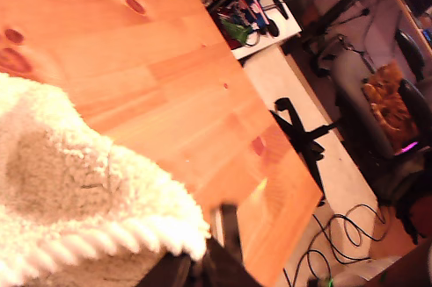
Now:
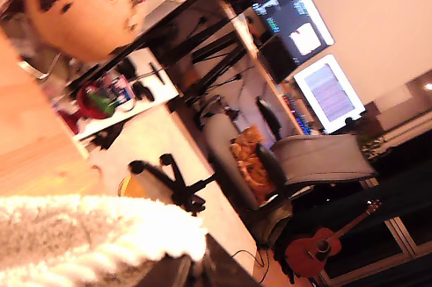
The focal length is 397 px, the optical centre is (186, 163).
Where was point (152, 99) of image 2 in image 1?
[276, 34]
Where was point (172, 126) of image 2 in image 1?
[288, 70]
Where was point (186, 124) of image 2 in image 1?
[302, 68]
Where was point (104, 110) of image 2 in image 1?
[237, 38]
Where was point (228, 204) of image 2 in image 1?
[346, 156]
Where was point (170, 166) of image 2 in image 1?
[286, 111]
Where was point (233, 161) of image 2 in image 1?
[366, 102]
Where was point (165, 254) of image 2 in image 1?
moved
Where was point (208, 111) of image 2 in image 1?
[328, 53]
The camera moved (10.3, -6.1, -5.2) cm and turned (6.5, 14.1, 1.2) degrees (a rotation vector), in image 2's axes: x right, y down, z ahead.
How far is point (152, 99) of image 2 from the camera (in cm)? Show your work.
In image 1: (276, 34)
Lens distortion: small
Corrected for the turn = (276, 34) rotated by (-6.5, -14.1, -1.2) degrees = (173, 84)
Parallax in x = 173 - 152 = 21 px
Pixels from centre = 173 - 186 = -13 px
Depth = (focal length × move right - pixels from centre × move ahead) / parallax = (397 × 10.3 - (-13) × (-5.2)) / 21 = (4089.1 - 67.6) / 21 = 4021.5 / 21 = 191.5 cm
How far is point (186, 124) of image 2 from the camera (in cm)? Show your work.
In image 1: (302, 68)
Lens distortion: small
Corrected for the turn = (302, 68) rotated by (-6.5, -14.1, -1.2) degrees = (198, 116)
Parallax in x = 198 - 186 = 12 px
Pixels from centre = 198 - 186 = 12 px
Depth = (focal length × move right - pixels from centre × move ahead) / parallax = (397 × 10.3 - 12 × (-5.2)) / 12 = (4089.1 - (-62.4)) / 12 = 4151.5 / 12 = 346.0 cm
